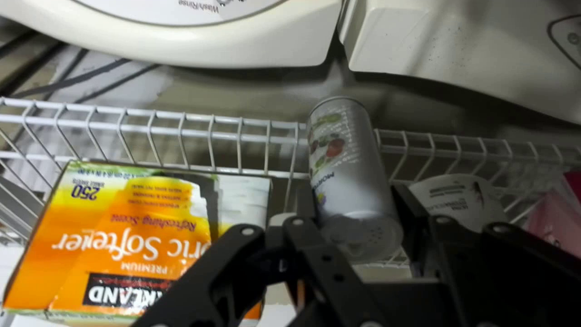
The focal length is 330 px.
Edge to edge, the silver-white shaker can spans 0.037 metres.
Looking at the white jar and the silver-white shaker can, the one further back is the white jar.
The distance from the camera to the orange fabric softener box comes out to 0.248 metres.
